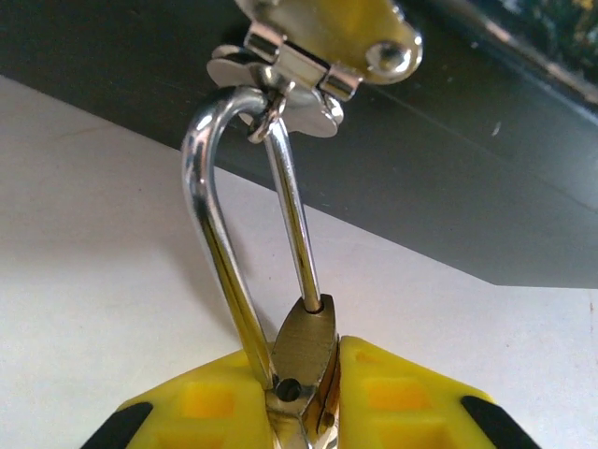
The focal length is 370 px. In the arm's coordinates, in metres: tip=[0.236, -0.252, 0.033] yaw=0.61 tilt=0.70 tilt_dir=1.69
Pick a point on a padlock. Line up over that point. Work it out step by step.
Padlock: pixel (307, 349)
Going straight down, the gripper lands at: (305, 360)
Error right in the image: about -0.004 m
Error up in the image: about 0.005 m
Image right, in the arm's axes = (cos(yaw), sin(yaw)) = (cos(0.61), sin(0.61)) = (0.820, 0.573)
Image up, in the arm's axes = (-sin(yaw), cos(yaw)) = (-0.573, 0.820)
Move = error right * image right + error up * image up = -0.004 * (0.820, 0.573) + 0.005 * (-0.573, 0.820) = (-0.006, 0.002) m
Goal = tip + move = (0.236, -0.252) + (-0.006, 0.002) = (0.230, -0.250) m
Length of the move = sqrt((-0.006)^2 + 0.002^2) = 0.006 m
Lined up before the move (within 0.02 m)? 0.006 < 0.02, so yes
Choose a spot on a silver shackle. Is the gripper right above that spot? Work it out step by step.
Silver shackle: pixel (217, 235)
Going straight down, the gripper lands at: (305, 360)
Error right in the image: about -0.028 m
Error up in the image: about 0.027 m
Image right, in the arm's axes = (cos(yaw), sin(yaw)) = (cos(0.61), sin(0.61)) = (0.820, 0.573)
Image up, in the arm's axes = (-sin(yaw), cos(yaw)) = (-0.573, 0.820)
Move = error right * image right + error up * image up = -0.028 * (0.820, 0.573) + 0.027 * (-0.573, 0.820) = (-0.038, 0.006) m
Goal = tip + move = (0.236, -0.252) + (-0.038, 0.006) = (0.198, -0.246) m
Length of the move = sqrt((-0.038)^2 + 0.006^2) = 0.038 m
Lined up (within 0.02 m)? 0.038 >= 0.02, so no
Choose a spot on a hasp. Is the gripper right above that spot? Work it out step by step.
Hasp: pixel (313, 51)
Going straight down, the gripper lands at: (305, 360)
Error right in the image: about -0.017 m, after correcting for the viewing angle (in raw pixels, the point is right of the landing spot)
Error up in the image: about 0.050 m
Image right, in the arm's axes = (cos(yaw), sin(yaw)) = (cos(0.61), sin(0.61)) = (0.820, 0.573)
Image up, in the arm's axes = (-sin(yaw), cos(yaw)) = (-0.573, 0.820)
Move = error right * image right + error up * image up = -0.017 * (0.820, 0.573) + 0.050 * (-0.573, 0.820) = (-0.043, 0.031) m
Goal = tip + move = (0.236, -0.252) + (-0.043, 0.031) = (0.193, -0.221) m
Length of the move = sqrt((-0.043)^2 + 0.031^2) = 0.053 m
Lined up (within 0.02 m)? 0.053 >= 0.02, so no
